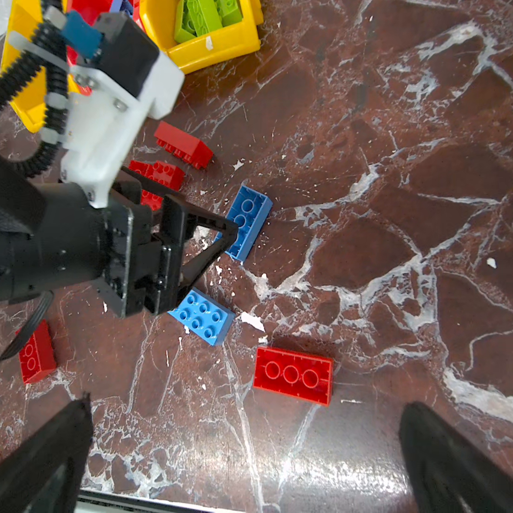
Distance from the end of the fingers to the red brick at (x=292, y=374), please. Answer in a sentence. Distance is 19 cm.
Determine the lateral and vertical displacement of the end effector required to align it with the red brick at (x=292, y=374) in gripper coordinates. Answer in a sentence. It's 4 cm right and 13 cm down.
